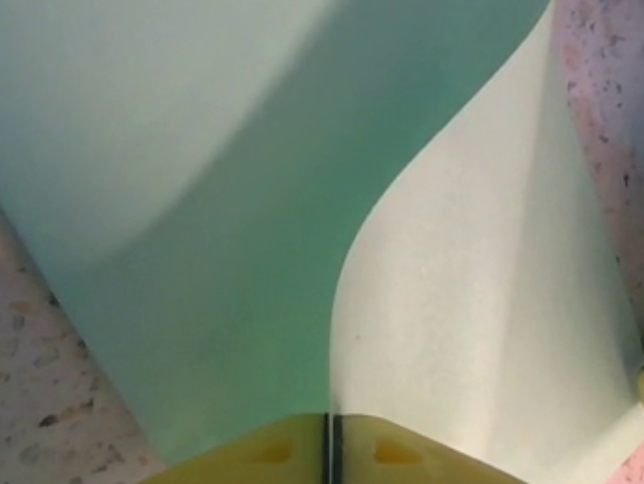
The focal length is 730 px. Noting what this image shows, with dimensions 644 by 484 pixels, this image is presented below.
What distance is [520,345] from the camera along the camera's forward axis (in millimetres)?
139

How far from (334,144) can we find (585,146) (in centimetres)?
5.7

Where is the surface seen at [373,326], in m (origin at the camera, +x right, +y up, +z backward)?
(0.008, -0.014, -0.122)

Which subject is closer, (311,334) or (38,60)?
(38,60)

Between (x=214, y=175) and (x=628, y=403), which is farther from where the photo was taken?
(x=628, y=403)

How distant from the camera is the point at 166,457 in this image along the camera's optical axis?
106 millimetres

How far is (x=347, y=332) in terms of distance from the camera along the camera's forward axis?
0.12 metres

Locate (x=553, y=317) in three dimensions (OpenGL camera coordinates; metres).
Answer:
(0.045, -0.015, -0.143)

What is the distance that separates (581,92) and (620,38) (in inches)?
0.59

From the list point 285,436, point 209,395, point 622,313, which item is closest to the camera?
point 285,436

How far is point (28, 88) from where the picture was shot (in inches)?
3.49

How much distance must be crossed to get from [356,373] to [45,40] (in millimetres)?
70

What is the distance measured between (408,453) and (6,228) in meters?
0.06

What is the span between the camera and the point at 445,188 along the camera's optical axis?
0.12 meters

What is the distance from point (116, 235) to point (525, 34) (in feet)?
0.26

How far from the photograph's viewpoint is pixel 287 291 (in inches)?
4.42

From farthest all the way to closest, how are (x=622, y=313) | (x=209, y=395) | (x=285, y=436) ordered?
(x=622, y=313) → (x=209, y=395) → (x=285, y=436)

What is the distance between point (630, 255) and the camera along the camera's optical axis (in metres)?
0.15

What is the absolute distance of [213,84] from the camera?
100 mm

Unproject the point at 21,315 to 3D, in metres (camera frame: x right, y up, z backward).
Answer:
(-0.038, -0.009, -0.093)

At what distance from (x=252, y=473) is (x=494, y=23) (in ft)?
0.28

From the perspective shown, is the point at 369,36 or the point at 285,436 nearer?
the point at 285,436

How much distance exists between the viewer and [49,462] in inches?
3.86
